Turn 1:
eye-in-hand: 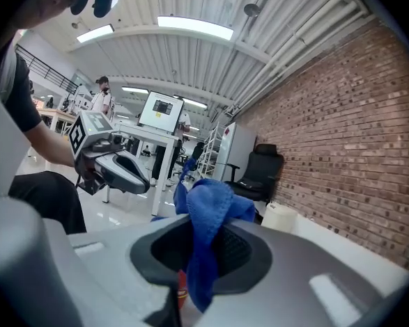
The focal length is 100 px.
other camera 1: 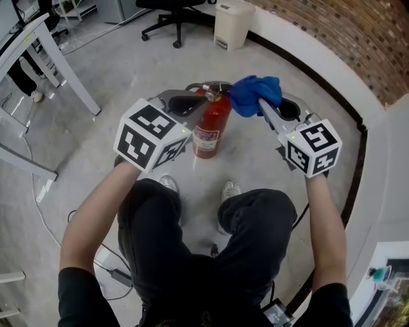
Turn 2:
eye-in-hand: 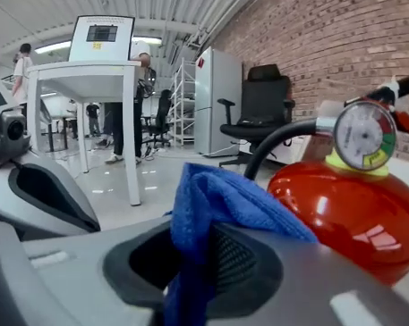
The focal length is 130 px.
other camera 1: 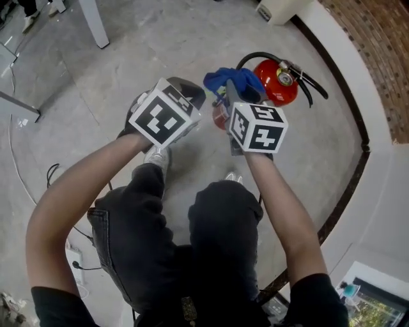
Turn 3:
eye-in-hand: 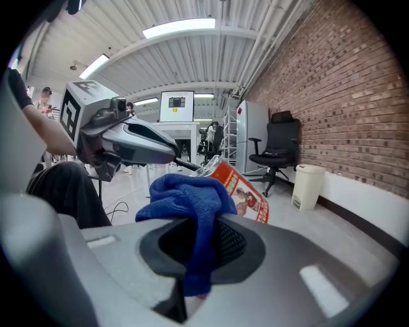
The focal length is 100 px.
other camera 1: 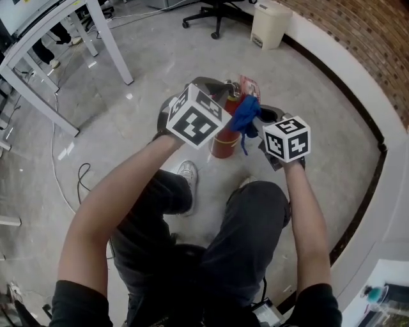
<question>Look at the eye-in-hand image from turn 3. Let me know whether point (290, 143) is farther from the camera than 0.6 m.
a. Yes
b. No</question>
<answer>a</answer>
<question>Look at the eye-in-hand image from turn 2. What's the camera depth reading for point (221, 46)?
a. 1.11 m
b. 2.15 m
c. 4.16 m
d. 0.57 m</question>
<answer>b</answer>
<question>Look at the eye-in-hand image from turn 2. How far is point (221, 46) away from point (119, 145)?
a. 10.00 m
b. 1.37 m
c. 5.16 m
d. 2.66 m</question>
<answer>d</answer>
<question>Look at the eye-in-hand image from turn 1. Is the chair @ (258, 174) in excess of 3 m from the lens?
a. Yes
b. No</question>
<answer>b</answer>
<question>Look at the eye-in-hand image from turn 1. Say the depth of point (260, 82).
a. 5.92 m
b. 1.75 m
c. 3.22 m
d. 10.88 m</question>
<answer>b</answer>
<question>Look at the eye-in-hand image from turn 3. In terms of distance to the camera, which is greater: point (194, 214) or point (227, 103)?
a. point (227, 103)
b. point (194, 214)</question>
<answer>a</answer>
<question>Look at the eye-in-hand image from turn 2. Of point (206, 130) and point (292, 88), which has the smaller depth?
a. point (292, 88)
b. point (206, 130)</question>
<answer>a</answer>
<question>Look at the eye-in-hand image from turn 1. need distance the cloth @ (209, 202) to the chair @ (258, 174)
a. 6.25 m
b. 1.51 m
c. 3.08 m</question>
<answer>b</answer>
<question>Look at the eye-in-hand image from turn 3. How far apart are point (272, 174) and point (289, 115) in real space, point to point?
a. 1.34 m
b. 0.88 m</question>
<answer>b</answer>
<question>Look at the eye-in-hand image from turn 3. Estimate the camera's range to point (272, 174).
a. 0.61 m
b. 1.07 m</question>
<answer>b</answer>
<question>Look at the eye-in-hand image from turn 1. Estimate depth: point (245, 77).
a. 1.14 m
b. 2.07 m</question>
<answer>b</answer>
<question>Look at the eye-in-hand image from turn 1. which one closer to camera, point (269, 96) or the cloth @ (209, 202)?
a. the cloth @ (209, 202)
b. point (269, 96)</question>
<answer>a</answer>
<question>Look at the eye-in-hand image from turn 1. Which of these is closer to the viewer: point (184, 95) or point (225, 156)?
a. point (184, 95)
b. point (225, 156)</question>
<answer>b</answer>
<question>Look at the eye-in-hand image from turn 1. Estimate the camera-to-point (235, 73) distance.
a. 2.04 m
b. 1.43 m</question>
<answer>a</answer>
